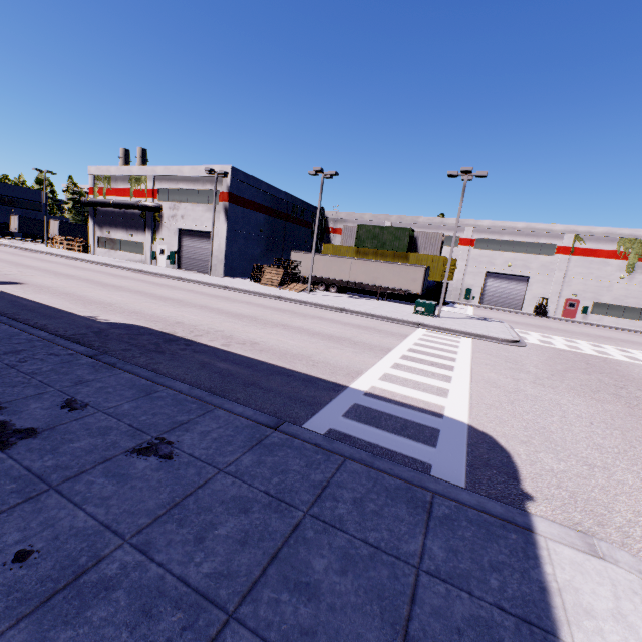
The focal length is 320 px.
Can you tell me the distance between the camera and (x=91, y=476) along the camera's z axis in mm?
3742

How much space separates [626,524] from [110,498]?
6.74 m

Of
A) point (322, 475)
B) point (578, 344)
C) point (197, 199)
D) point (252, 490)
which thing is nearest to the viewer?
point (252, 490)

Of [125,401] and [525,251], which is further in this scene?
[525,251]

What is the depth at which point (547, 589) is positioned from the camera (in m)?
3.08

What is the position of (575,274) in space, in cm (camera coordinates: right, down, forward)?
(3055, -560, 3856)

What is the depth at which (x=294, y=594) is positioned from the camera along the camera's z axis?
2730 mm

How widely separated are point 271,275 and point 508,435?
25.5 meters

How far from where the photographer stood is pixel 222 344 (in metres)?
10.5

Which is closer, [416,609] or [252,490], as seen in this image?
[416,609]

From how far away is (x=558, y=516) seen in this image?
4.51 meters

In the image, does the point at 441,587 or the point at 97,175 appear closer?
the point at 441,587

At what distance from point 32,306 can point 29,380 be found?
28.5 ft

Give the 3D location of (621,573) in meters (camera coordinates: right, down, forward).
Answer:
(3.16, 2.66, 3.38)

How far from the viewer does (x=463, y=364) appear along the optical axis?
12.0 metres

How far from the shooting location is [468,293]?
43531 mm

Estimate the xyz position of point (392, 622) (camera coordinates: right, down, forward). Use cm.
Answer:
(58, 245, 261)

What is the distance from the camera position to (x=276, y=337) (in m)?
12.4

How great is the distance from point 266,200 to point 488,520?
38559 millimetres

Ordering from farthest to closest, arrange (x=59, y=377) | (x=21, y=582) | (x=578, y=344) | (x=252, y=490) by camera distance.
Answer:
(x=578, y=344), (x=59, y=377), (x=252, y=490), (x=21, y=582)

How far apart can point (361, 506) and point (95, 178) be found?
5108cm

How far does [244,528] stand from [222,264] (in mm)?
32324

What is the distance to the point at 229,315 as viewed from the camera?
15375 mm
